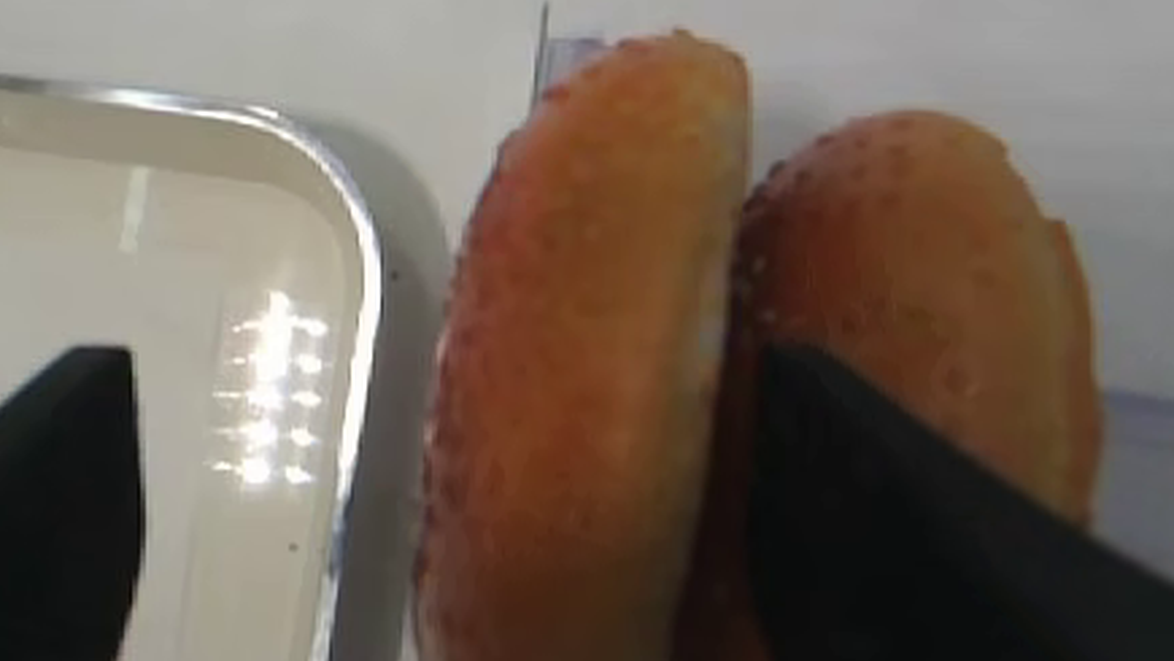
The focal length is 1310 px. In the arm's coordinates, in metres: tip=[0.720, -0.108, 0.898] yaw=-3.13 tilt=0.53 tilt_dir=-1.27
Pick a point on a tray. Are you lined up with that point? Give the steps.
Tray: at (58, 392)
Going straight down, the gripper lands at: (449, 426)
Error right in the image ≈ -0.028 m
Error up in the image ≈ 0.004 m
Image right, in the arm's axes = (cos(yaw), sin(yaw)) = (cos(-3.13), sin(-3.13)) = (-1.000, -0.012)
Image up, in the arm's axes = (-sin(yaw), cos(yaw)) = (0.012, -1.000)
Move = error right × image right + error up × image up = -0.028 × (-1.000, -0.012) + 0.004 × (0.012, -1.000) = (0.028, -0.004) m
New position = tip + move = (0.720, -0.108) + (0.028, -0.004) = (0.748, -0.112) m
Distance to move = √(0.028² + (-0.004)²) = 0.028 m
Lined up (within 0.02 m)? 0.028 ≥ 0.02, so no
